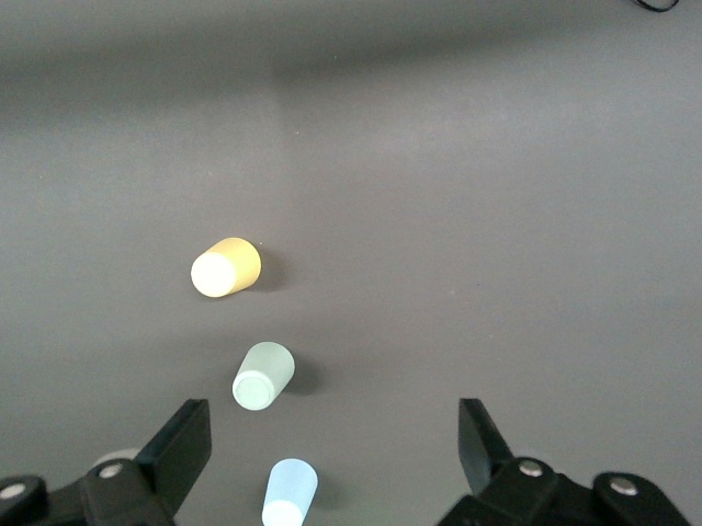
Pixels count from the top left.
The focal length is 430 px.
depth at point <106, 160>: 59.2cm
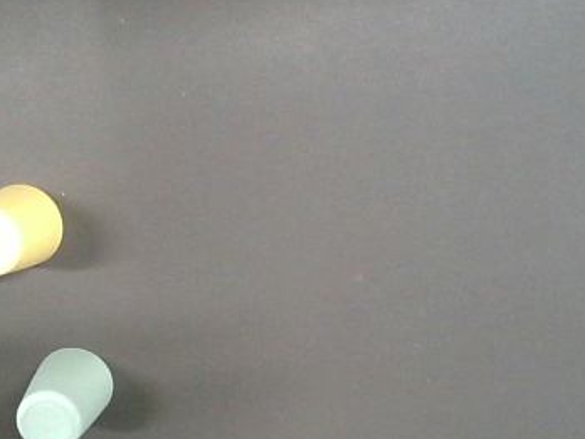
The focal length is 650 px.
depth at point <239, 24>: 56.4cm
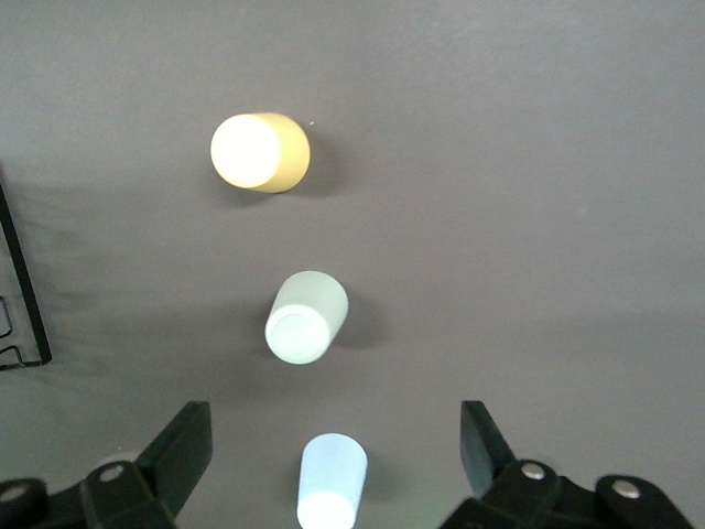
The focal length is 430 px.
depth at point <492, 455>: 11.4cm
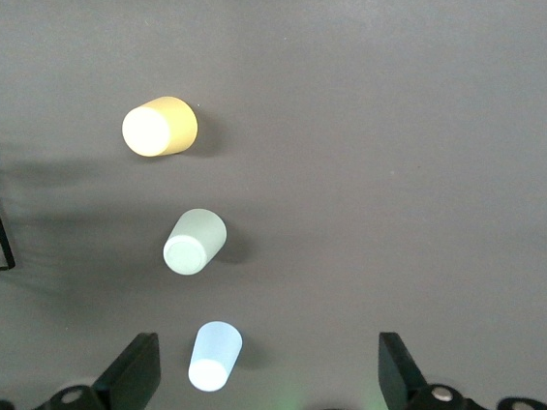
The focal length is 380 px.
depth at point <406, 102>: 48.9cm
